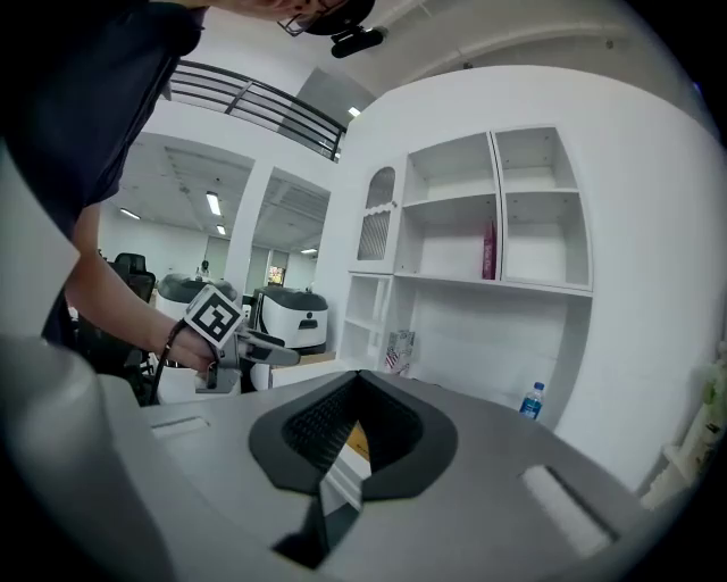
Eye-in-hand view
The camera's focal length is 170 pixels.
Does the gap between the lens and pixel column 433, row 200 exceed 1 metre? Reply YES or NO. NO
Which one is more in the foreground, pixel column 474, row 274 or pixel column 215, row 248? pixel column 474, row 274
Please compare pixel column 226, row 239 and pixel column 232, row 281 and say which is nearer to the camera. pixel column 232, row 281
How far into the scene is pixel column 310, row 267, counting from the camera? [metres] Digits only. 5.23
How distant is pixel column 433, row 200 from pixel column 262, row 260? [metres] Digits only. 5.73
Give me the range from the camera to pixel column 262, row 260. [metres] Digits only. 5.08
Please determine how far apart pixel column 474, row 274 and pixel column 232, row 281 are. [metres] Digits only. 1.92
